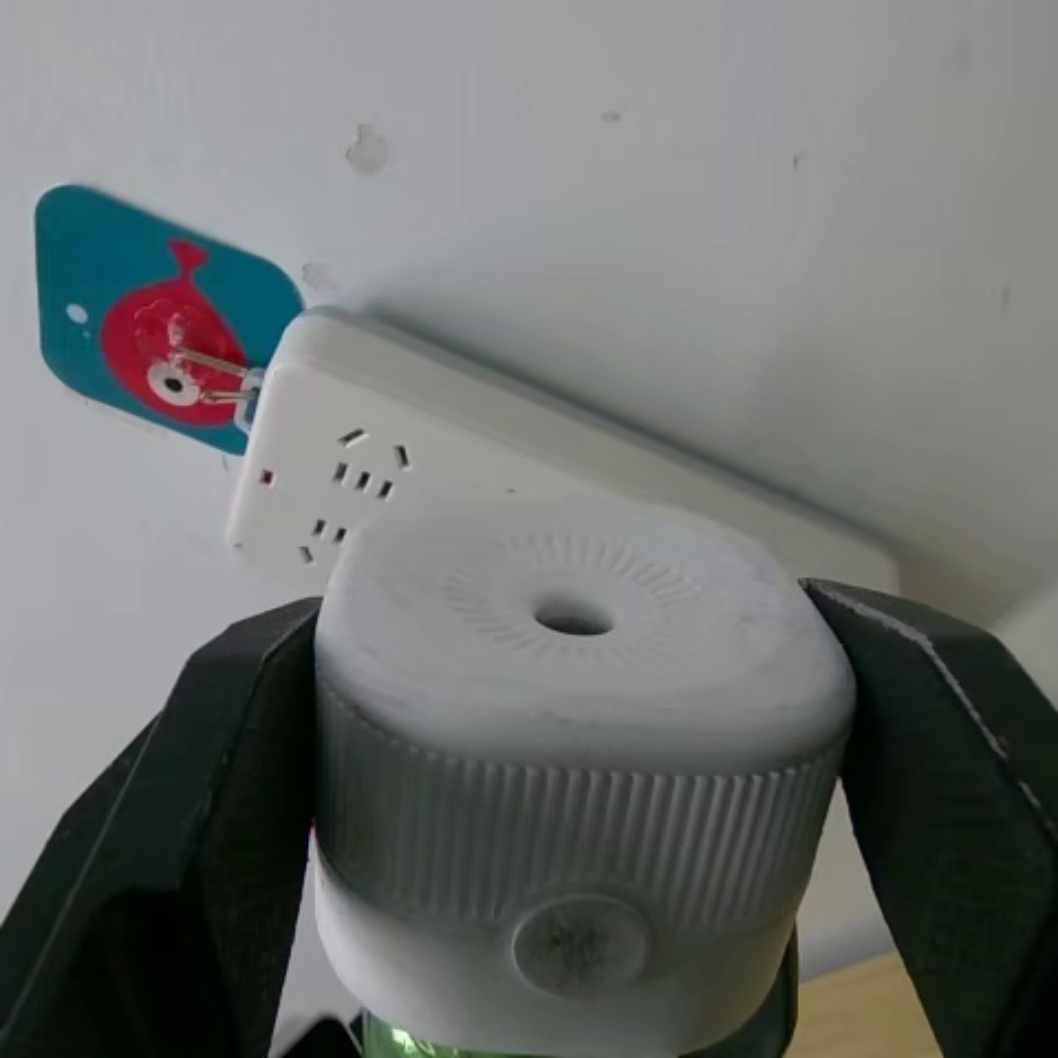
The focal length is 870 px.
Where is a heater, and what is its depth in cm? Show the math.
Location: (571, 664)
Edges: (318, 775), (836, 775)
Apparent span = 836 − 318 = 518 px
Physical span ≈ 4.9 cm
Depth = focal length × physical span / apparent span = 870 × 4.9 / 518 = 8.2 cm
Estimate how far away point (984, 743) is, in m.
0.066
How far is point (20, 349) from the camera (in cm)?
25.5
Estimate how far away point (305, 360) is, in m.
0.203
